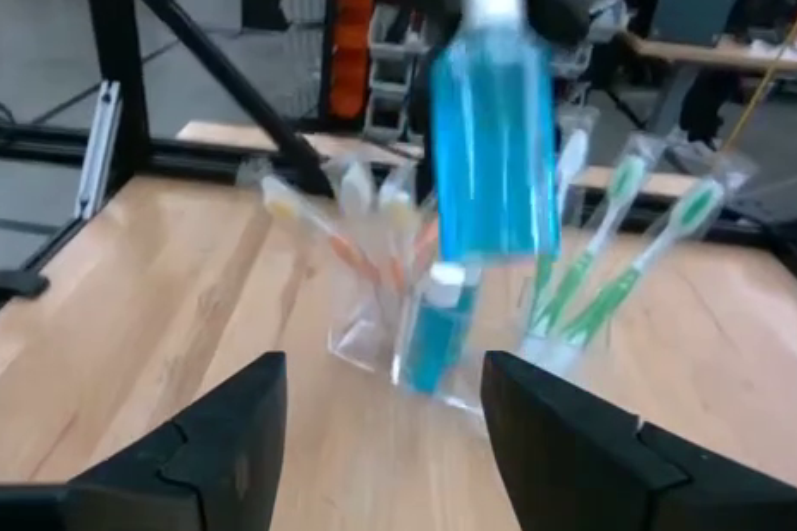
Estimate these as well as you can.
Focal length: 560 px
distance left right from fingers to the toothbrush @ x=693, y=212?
19.9 centimetres to the right, roughly.
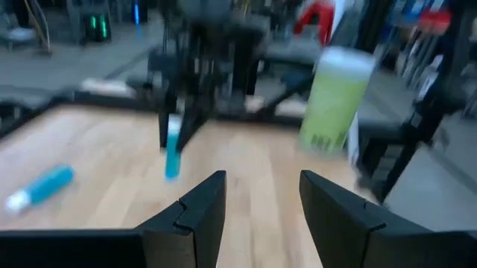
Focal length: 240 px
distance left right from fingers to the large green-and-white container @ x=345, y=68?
18.9 centimetres to the right, roughly.
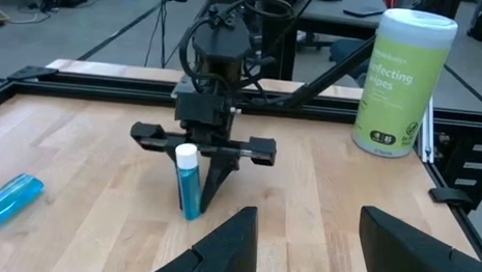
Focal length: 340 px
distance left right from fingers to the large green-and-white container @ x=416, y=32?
17.8 centimetres to the right, roughly.
